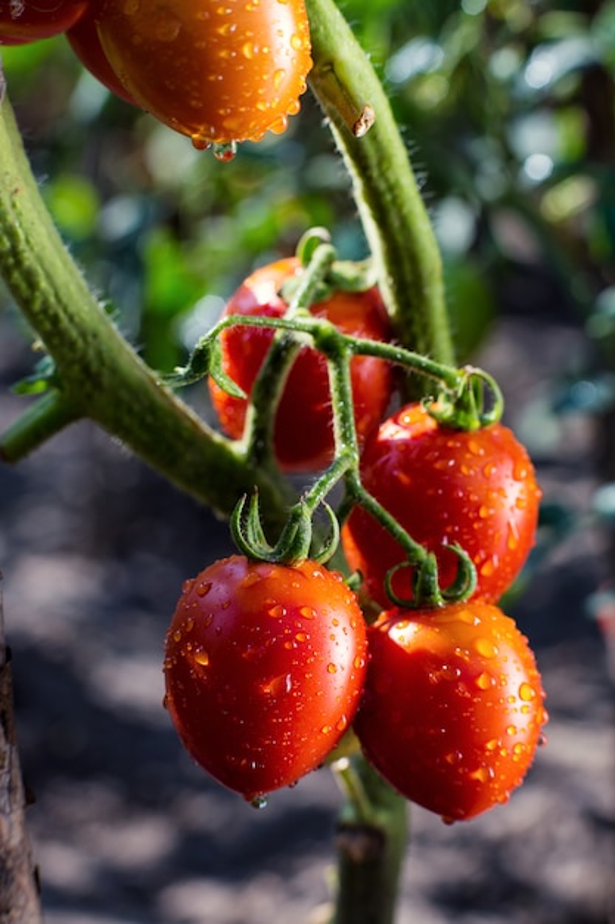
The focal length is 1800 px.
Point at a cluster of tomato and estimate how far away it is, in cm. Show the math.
Position in the image: (311, 623)
Opposite edges: (342, 295), (400, 791)
Apparent size = √((400 - 342)² + (791 - 295)²) = 499 px
True size ≈ 12.0 cm
Depth = focal length · true size / apparent size = 1800 · 12.0 / 499 = 43.3 cm
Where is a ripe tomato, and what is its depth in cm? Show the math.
Position in the image: (263, 670)
Opposite edges: (245, 797), (280, 567)
Apparent size = √((280 - 245)² + (797 - 567)²) = 233 px
True size ≈ 5.3 cm
Depth = focal length · true size / apparent size = 1800 · 5.3 / 233 = 40.9 cm
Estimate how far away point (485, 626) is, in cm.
44.0
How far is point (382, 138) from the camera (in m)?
0.455
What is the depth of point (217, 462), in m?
0.488
